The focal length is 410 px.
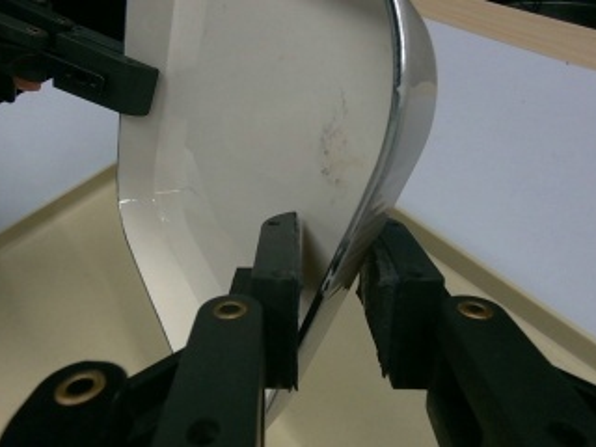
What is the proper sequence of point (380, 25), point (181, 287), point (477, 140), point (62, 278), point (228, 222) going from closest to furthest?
point (380, 25) → point (228, 222) → point (181, 287) → point (62, 278) → point (477, 140)

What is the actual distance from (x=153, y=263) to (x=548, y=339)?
0.639 feet

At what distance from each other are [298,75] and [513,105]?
26.7 centimetres

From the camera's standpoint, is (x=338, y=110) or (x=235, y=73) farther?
(x=235, y=73)

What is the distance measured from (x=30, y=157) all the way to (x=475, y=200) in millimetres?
367

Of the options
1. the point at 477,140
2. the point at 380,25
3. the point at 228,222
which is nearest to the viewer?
the point at 380,25

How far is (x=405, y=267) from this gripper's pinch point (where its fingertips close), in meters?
0.037

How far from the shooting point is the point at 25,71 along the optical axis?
0.155 meters

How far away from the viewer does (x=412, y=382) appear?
78 millimetres

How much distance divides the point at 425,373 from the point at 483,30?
433mm

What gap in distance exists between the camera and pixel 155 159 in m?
0.189

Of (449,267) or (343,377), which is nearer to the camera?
(343,377)

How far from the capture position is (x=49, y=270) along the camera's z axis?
0.271 meters

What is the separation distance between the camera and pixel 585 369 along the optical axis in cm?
18.7

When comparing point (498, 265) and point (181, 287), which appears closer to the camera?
point (181, 287)

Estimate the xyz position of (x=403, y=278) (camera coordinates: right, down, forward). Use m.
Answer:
(0.019, 0.010, 0.074)

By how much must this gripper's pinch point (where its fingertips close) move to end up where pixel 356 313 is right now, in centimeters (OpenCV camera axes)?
(2.4, 4.1, 10.9)

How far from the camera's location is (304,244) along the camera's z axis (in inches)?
4.25

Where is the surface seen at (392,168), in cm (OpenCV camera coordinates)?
(1.7, -1.0, 7.4)

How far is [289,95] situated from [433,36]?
33.6 cm

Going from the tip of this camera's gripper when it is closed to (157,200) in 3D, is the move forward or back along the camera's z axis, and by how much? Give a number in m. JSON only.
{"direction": "forward", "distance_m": 0.083}

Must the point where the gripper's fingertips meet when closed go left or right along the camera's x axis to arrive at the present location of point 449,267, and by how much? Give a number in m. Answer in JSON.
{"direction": "right", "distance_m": 0.078}

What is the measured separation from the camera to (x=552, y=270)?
22.3 cm

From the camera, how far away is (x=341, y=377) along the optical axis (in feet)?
0.663

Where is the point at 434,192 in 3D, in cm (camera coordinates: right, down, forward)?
(9.1, -2.0, 26.8)

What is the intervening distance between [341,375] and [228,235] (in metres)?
0.097

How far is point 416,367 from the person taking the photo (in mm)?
78
